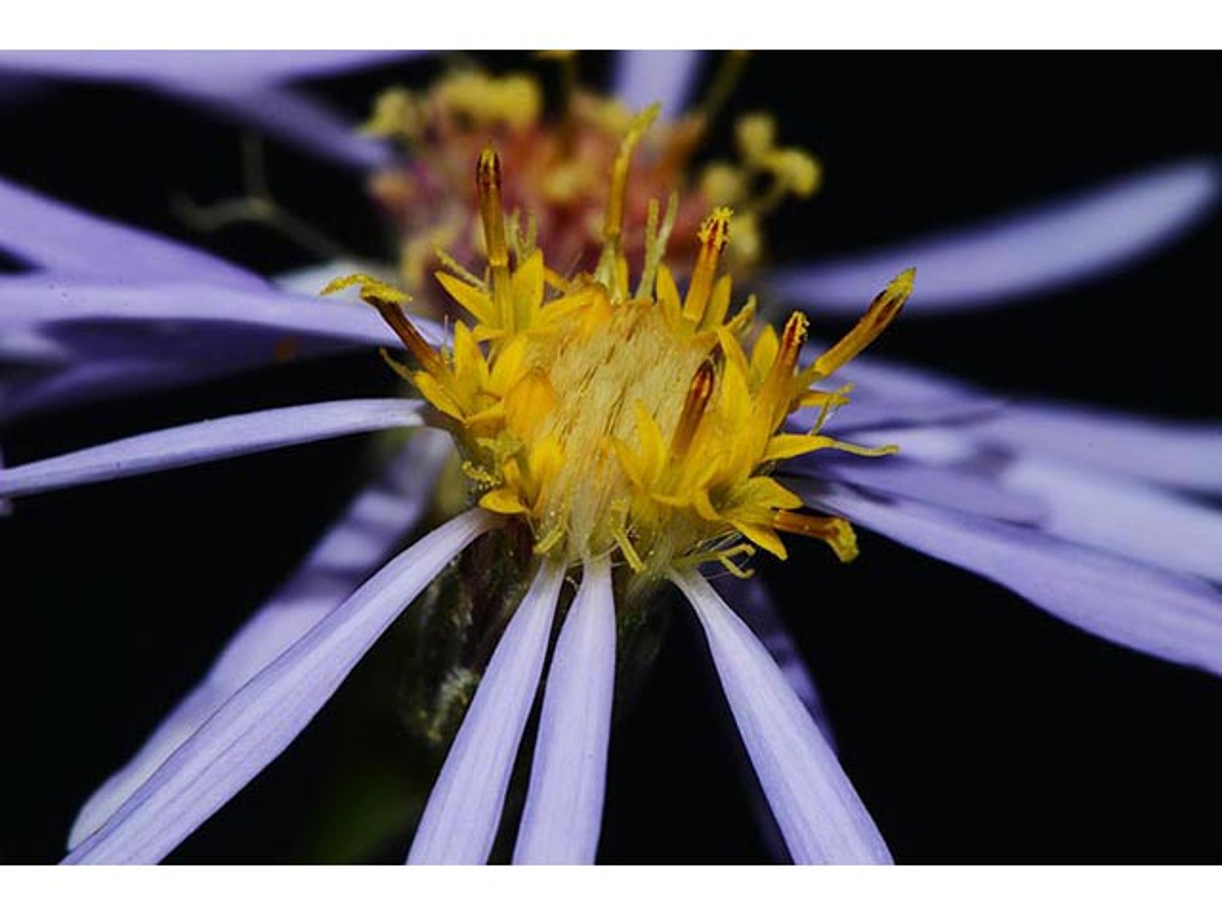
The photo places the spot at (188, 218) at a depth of 2 in.
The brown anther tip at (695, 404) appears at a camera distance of 2 in.
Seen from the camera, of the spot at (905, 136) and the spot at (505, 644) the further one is the spot at (905, 136).
